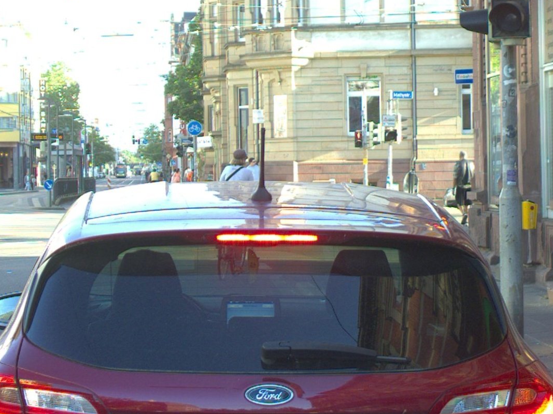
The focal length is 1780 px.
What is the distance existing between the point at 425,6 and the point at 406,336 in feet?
193

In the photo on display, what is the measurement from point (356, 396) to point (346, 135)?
5874cm

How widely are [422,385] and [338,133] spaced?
192ft

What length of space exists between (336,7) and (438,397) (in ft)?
194

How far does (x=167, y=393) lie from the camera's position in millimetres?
4199

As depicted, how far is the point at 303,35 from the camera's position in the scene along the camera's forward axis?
2451 inches

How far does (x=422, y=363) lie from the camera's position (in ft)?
14.0

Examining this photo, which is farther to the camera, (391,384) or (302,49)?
(302,49)

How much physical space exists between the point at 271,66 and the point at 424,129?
5904 mm

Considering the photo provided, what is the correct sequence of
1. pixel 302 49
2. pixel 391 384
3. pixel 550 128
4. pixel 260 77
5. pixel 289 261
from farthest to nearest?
pixel 260 77 > pixel 302 49 > pixel 550 128 > pixel 289 261 > pixel 391 384

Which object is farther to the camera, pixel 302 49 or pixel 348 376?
pixel 302 49

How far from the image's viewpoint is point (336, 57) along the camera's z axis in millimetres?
62729

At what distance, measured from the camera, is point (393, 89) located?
206 ft

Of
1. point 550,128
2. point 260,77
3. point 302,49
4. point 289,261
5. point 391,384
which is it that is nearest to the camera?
point 391,384

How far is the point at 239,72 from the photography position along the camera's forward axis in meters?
77.5

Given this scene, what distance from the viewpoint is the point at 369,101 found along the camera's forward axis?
68469 millimetres

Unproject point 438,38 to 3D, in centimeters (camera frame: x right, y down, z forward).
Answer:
(568, -587, 6235)

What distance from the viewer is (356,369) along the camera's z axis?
419 centimetres

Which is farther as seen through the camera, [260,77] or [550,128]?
[260,77]

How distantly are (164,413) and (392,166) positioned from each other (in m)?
58.7

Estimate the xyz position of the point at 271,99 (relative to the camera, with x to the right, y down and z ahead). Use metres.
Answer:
(-0.19, -4.09, 68.21)

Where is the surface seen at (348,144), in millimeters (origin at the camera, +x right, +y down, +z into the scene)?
(2520, -2215, 62814)

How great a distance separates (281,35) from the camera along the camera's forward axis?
63.1 metres
